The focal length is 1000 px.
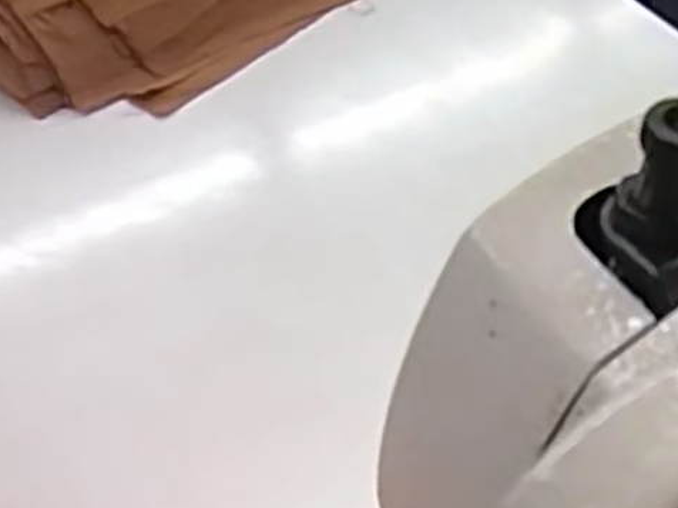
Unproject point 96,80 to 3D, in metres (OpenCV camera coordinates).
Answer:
(-0.118, -0.083, 0.494)

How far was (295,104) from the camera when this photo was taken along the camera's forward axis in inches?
21.59

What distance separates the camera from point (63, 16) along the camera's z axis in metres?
0.49

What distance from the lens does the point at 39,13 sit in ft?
1.61

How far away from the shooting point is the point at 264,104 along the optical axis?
53.7 centimetres

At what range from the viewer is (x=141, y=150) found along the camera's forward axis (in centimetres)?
51.9

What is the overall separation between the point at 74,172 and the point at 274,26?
13.2 cm

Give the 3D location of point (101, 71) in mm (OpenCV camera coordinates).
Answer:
(-116, -88, 497)

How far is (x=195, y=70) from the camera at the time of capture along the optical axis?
0.52 meters

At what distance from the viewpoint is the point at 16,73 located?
492 mm

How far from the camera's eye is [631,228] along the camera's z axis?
4.95 inches

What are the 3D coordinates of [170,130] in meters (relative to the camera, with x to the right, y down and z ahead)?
(-0.085, -0.061, 0.509)

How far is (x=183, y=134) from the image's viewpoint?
0.52m
